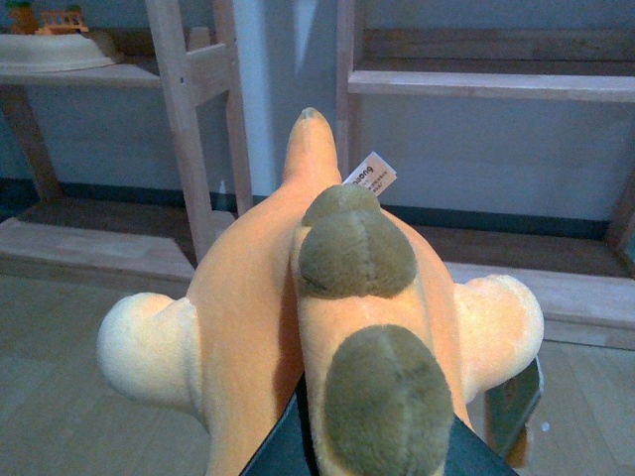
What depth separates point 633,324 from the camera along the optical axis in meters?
0.75

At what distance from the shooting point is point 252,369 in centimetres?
11.5

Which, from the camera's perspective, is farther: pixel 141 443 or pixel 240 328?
pixel 141 443

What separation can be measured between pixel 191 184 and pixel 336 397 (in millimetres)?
759

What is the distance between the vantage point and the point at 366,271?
69mm

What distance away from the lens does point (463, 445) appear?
0.208 feet

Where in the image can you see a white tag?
(369,178)

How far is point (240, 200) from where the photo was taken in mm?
1102

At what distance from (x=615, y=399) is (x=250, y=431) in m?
0.82

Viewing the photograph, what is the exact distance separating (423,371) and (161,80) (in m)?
0.70

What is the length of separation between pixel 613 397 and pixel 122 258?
1016 mm

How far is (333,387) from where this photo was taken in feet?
0.20

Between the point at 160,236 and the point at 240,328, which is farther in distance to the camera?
the point at 160,236

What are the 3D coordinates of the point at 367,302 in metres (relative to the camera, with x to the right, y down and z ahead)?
(0.009, 0.011, 0.070)

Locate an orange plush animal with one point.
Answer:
[253, 289]

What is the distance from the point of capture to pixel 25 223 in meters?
1.05

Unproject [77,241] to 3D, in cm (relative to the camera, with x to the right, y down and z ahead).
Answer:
(-59.0, -0.2, 96.5)

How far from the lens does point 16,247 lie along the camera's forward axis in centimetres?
96.1

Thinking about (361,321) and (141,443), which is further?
(141,443)
